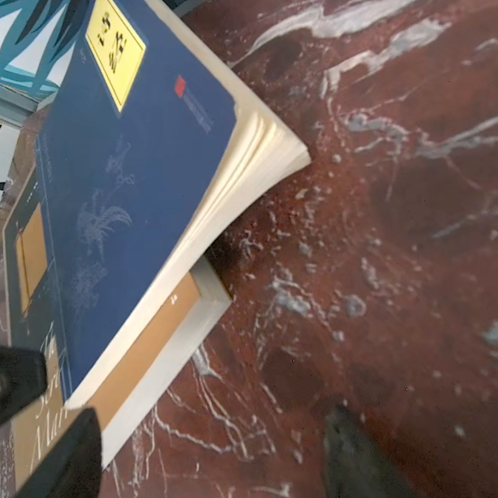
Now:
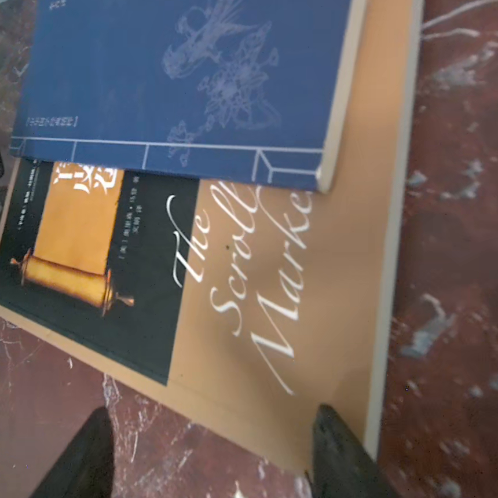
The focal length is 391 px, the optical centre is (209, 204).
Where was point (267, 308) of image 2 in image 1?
moved
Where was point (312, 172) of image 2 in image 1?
moved
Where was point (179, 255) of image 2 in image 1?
moved
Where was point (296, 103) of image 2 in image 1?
moved
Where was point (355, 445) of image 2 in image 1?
on the gripper
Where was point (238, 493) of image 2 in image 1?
out of view
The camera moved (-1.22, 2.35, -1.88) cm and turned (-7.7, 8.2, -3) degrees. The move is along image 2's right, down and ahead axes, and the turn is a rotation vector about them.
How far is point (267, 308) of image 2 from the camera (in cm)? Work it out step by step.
Same point in image 1: it moved, so can't triangulate
Depth ≈ 11.4 cm
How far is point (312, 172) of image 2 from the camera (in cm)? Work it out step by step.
Same point in image 1: it moved, so can't triangulate
Depth ≈ 10.6 cm
